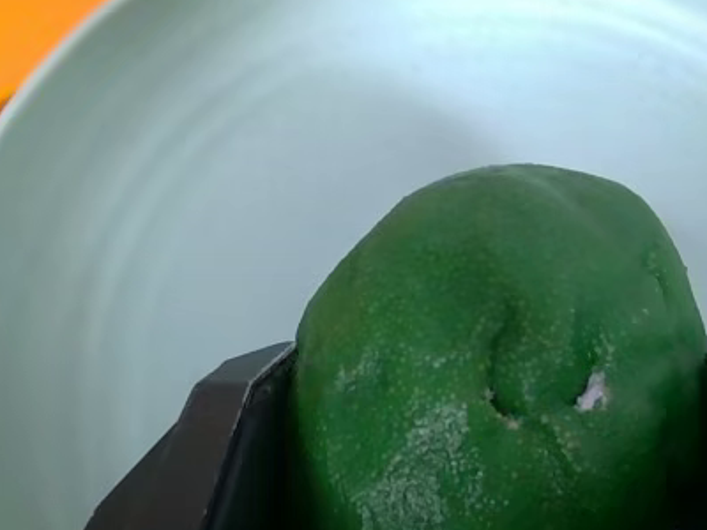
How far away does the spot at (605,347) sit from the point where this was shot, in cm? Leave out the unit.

7.0

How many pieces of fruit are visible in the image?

There is one piece of fruit visible.

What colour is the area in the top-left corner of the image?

Orange

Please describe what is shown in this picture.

A green fruit with a dimpled, slightly speckled skin is seen close up beside a black gripper part, with a pale, rounded dish behind it.

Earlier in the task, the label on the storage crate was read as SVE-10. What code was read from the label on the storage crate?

SVE-10

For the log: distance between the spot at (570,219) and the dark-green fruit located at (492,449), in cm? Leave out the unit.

2.9

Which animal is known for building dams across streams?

The beaver

